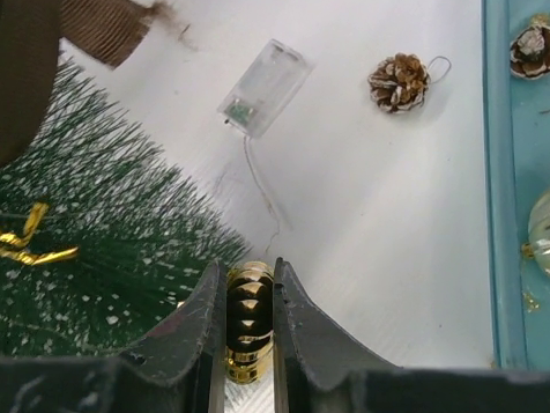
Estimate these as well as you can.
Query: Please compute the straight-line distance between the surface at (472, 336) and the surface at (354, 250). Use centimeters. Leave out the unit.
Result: 9.8
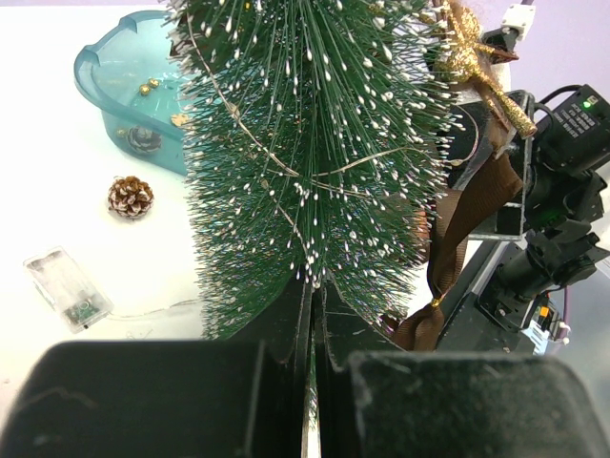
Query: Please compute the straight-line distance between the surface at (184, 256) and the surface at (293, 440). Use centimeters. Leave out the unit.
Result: 35.2
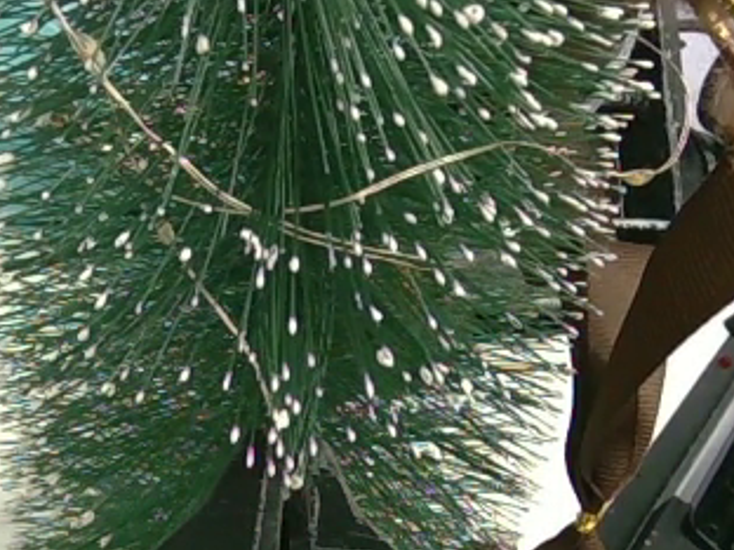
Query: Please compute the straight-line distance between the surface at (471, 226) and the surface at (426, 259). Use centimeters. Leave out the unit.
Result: 0.7
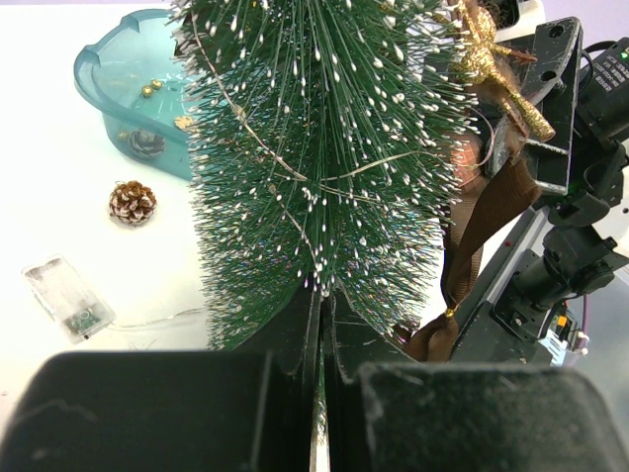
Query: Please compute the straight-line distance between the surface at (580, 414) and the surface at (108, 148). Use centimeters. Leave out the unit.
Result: 50.3
